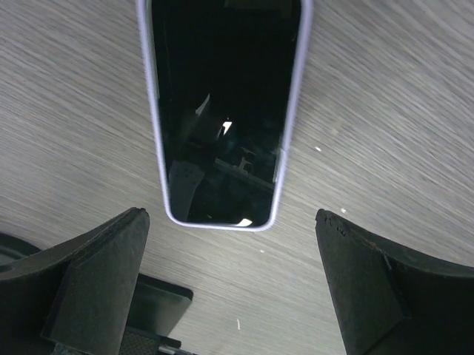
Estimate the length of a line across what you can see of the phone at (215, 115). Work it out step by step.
True size ≈ 7.7 cm
Edges: (151, 115), (294, 115)
Apparent size = 294 - 151 = 143 px
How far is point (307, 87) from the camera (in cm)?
15.5
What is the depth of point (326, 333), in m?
0.312
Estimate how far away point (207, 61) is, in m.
0.140
